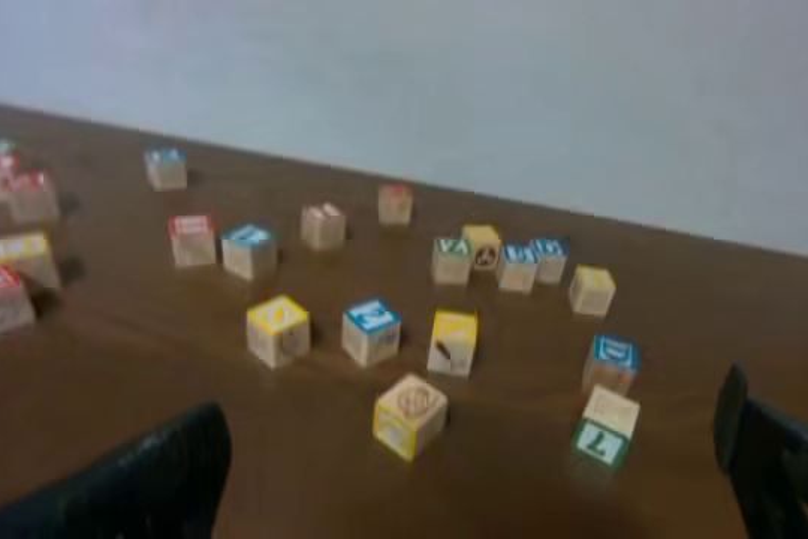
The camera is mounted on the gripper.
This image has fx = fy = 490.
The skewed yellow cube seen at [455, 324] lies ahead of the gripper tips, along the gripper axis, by 22.1 centimetres.
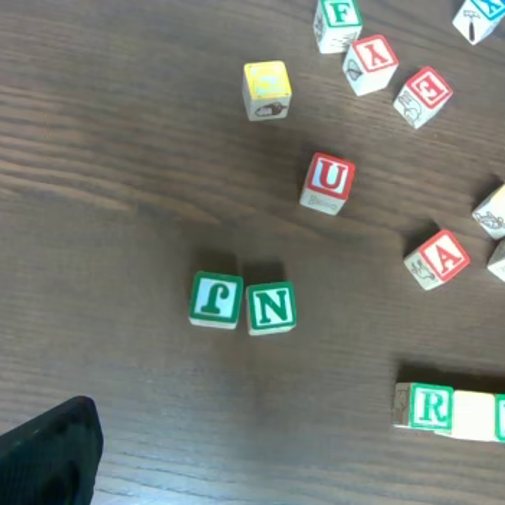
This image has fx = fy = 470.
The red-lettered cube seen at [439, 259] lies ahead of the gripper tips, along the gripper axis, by 22.7 centimetres.
